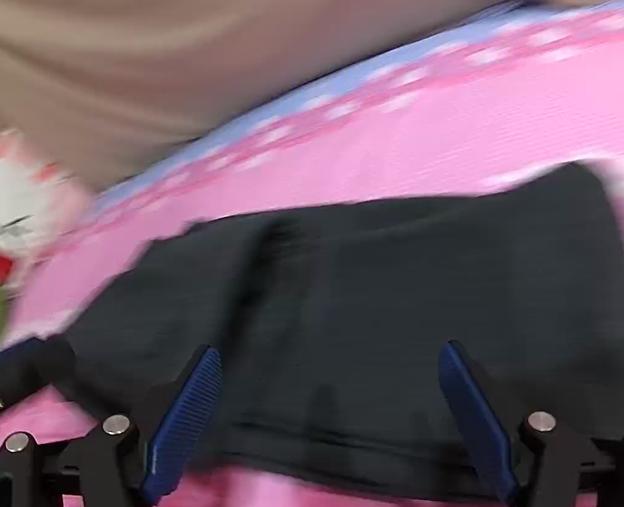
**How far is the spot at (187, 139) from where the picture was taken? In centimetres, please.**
That's 68.8 cm.

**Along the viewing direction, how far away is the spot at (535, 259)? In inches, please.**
Roughly 6.7 in.

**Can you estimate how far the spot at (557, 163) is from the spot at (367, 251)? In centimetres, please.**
Around 15.1 cm, point to point.

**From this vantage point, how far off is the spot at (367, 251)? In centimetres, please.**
About 23.5 cm from the camera.

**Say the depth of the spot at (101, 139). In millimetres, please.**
About 684 mm.

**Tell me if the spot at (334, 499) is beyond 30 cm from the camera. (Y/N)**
N

